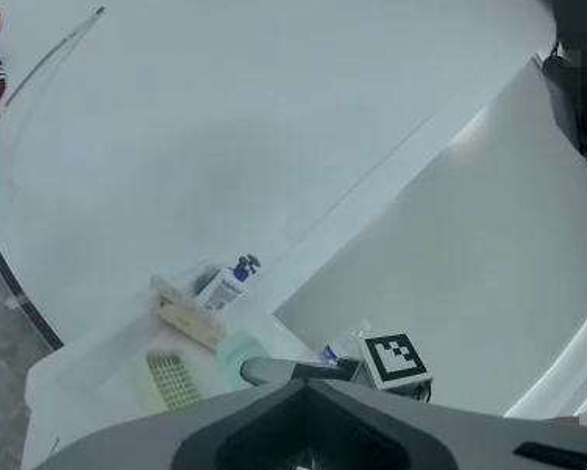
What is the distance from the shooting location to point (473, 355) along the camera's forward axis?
784 mm

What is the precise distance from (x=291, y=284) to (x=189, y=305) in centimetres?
28.5

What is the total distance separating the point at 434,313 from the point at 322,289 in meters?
0.457

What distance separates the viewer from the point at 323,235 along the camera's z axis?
1.983ft

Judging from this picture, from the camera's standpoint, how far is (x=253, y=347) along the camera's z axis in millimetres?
252

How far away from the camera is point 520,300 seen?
2.505 ft

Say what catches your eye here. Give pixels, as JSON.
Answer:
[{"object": "smooth white wall", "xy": [278, 71]}]

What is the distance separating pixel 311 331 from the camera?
31.97 inches

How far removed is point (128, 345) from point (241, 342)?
0.530ft

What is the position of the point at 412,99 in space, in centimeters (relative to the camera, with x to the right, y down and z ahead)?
(32.8, -39.3, 58.2)

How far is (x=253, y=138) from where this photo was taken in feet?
1.747

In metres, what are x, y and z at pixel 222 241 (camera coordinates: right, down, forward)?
(-0.182, 0.014, 0.593)

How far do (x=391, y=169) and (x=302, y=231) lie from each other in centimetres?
29.0

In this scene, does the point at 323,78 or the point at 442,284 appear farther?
the point at 442,284

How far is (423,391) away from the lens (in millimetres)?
171

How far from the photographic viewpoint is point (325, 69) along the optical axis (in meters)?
0.531

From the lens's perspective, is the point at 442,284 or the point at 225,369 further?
the point at 442,284

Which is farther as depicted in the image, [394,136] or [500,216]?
[500,216]
